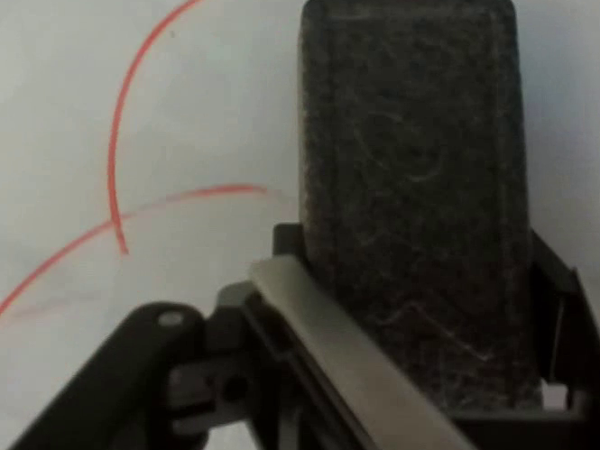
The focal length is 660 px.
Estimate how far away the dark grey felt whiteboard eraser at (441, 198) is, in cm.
14.0
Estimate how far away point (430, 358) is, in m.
0.138
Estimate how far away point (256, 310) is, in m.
0.121
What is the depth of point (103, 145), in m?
0.211
